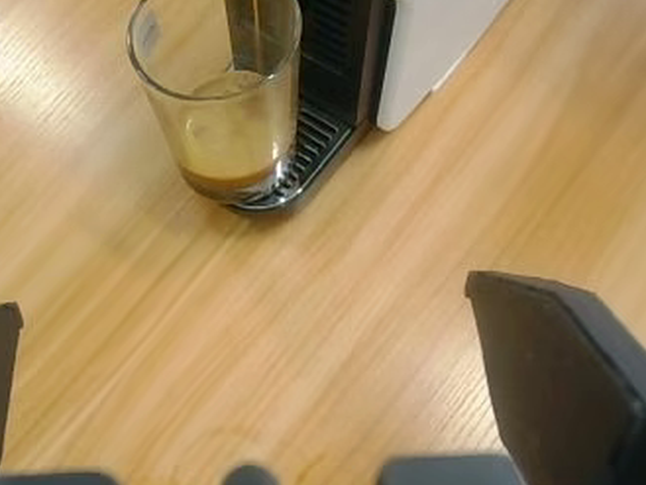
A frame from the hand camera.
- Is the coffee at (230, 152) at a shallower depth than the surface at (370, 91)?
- yes
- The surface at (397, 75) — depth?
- 312 mm
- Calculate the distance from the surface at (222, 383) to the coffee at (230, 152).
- 114 mm
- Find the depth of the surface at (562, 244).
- 333 mm
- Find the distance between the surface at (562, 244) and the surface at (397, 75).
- 124 mm
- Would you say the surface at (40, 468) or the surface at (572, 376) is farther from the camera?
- the surface at (40, 468)
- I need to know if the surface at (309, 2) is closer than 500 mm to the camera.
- yes
